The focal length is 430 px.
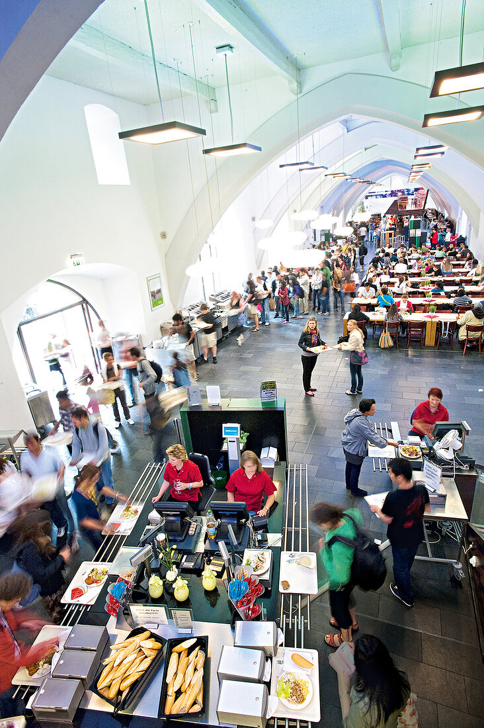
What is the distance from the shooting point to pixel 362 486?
566 centimetres

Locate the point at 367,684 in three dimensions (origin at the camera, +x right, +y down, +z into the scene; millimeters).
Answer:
(723, 1850, 2479)

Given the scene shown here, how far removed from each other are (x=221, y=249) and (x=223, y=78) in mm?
6866

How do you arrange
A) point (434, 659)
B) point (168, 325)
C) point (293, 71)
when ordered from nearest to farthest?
point (434, 659), point (293, 71), point (168, 325)

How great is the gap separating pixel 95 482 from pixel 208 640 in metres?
2.48

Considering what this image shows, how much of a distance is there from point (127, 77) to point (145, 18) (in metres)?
2.32

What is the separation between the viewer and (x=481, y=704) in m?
3.18

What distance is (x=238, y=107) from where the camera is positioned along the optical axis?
408 inches

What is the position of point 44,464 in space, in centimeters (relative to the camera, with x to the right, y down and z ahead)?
(-213, 109, 464)

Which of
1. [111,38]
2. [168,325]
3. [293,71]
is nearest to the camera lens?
[111,38]

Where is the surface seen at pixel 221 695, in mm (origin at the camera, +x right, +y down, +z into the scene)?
(-124, 2037, 2643)

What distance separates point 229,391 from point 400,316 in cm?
500

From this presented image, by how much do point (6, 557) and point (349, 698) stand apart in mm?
4120

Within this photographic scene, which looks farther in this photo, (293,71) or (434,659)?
(293,71)

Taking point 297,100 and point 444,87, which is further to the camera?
point 297,100

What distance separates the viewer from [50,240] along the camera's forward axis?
8.05m

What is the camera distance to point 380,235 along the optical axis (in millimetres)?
31953

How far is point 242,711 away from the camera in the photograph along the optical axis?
2549 millimetres

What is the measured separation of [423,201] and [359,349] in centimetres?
3668

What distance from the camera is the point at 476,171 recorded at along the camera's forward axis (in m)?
12.4

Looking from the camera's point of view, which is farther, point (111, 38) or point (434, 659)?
point (111, 38)

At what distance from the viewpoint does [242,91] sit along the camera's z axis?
10.2m

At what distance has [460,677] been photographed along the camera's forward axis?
3.36 metres
